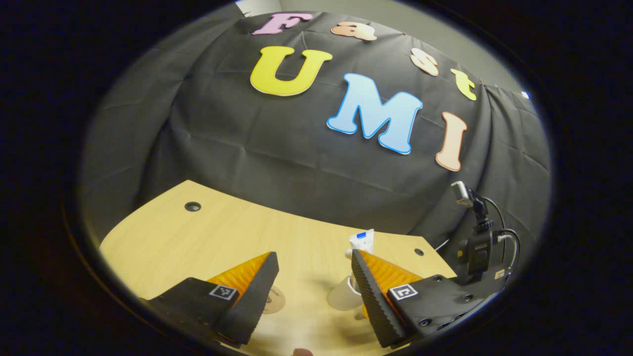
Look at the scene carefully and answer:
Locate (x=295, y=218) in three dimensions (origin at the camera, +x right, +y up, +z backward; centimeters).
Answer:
(-8.4, -16.8, -60.6)

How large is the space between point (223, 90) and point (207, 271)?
881 millimetres

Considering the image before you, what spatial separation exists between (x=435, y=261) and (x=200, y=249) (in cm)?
89.2

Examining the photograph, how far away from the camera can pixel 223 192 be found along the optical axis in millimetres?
693

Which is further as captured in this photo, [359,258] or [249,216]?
[249,216]

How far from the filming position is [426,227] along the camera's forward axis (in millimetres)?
777

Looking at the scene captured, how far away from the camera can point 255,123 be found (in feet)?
2.15

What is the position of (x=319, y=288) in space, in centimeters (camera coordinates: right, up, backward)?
(0.6, -28.8, -29.7)

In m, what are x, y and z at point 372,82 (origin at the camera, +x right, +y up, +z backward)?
(0.267, 0.545, -0.595)

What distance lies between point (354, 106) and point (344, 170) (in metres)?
0.34

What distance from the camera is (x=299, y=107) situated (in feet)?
2.11

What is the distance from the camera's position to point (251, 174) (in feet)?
2.29

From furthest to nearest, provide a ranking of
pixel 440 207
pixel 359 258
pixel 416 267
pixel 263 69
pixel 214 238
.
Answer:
1. pixel 440 207
2. pixel 263 69
3. pixel 416 267
4. pixel 214 238
5. pixel 359 258

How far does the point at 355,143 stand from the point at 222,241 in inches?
25.95

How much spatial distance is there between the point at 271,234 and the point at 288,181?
316 mm

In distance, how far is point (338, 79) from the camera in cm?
60.4

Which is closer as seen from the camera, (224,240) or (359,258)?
(359,258)

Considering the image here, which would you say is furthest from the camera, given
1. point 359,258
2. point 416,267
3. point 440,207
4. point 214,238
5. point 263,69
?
point 440,207

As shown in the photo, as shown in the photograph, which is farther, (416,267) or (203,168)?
(203,168)

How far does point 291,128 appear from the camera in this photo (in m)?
0.67

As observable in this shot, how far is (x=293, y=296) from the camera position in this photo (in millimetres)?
252

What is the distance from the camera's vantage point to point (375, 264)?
11.0 centimetres

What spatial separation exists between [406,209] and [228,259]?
0.83 metres
